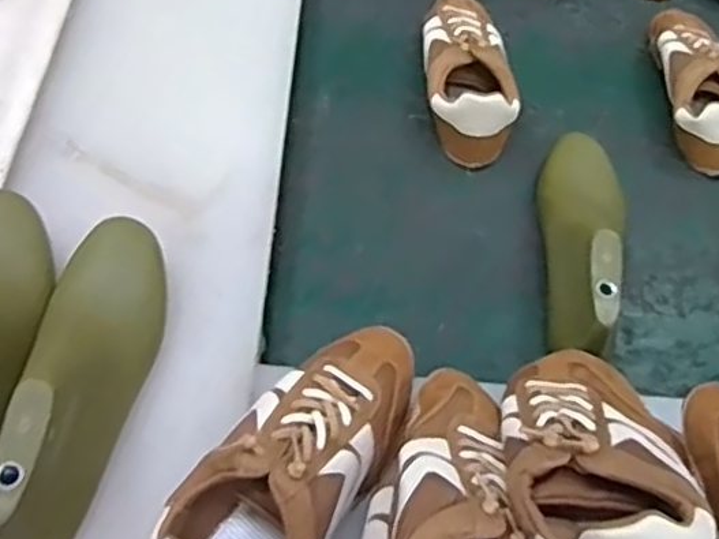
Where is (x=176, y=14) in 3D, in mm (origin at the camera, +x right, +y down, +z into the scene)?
(-193, -269, 795)

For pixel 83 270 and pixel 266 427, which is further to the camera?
pixel 83 270

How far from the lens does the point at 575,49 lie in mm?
901

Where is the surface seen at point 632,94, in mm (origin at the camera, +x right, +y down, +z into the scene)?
(315, -202, 880)

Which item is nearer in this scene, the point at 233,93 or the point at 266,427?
the point at 266,427

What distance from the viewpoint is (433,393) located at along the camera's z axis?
54.3cm

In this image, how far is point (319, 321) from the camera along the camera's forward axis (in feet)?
2.24

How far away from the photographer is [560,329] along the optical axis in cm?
65.3

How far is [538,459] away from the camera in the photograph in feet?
1.50

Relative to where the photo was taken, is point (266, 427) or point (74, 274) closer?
point (266, 427)

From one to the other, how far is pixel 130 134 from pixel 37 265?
16.8 cm

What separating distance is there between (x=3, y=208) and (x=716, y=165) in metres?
0.68

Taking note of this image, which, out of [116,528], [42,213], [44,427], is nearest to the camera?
[44,427]

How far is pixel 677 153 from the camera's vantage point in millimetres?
834

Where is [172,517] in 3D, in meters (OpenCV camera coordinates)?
(-0.117, 0.154, 0.495)

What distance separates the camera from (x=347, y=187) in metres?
0.75

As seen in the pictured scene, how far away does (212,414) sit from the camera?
0.58 metres

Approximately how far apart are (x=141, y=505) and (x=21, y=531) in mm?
85

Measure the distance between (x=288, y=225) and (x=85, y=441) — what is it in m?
0.28

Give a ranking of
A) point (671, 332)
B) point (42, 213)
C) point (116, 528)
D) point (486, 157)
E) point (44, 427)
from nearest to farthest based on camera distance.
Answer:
point (44, 427)
point (116, 528)
point (42, 213)
point (671, 332)
point (486, 157)

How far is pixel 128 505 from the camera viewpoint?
53.8 centimetres

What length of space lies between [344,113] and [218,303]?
0.27 m

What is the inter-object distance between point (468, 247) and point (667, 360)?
0.657 feet
